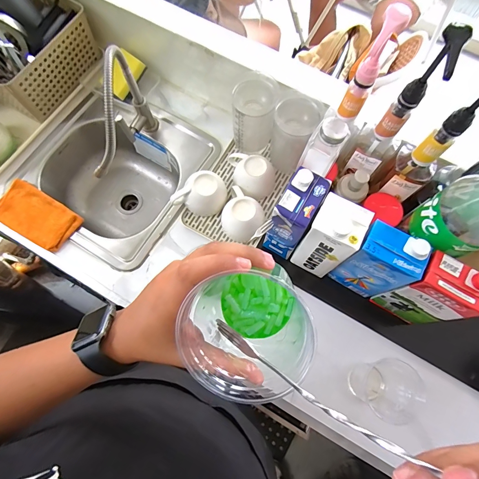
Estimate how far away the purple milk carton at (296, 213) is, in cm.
57.6
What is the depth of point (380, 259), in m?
0.523
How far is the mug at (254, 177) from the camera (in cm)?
68.6
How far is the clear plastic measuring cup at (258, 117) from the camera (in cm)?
65.1
